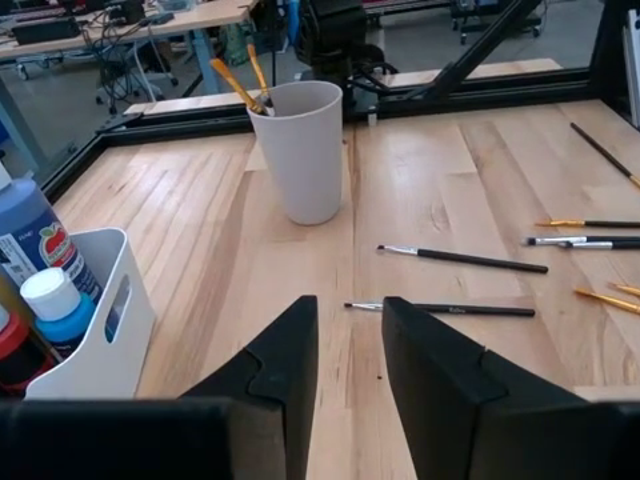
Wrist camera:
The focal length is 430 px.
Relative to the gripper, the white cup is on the left.
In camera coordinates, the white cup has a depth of 36.5 cm.
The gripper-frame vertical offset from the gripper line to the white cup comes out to 0.7 cm up.
